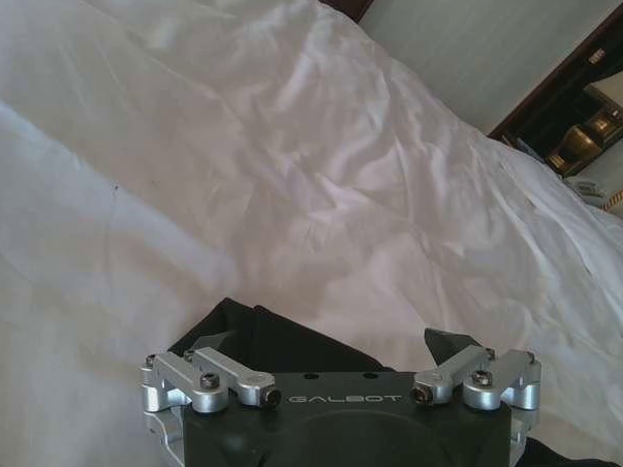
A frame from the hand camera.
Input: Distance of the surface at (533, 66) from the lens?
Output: 3241 mm
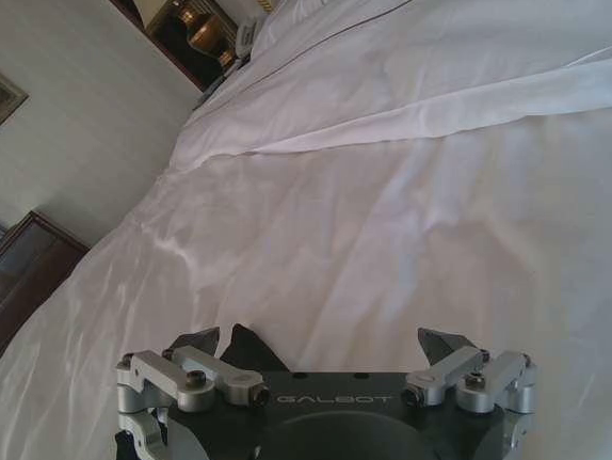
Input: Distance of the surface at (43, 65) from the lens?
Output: 2937 mm
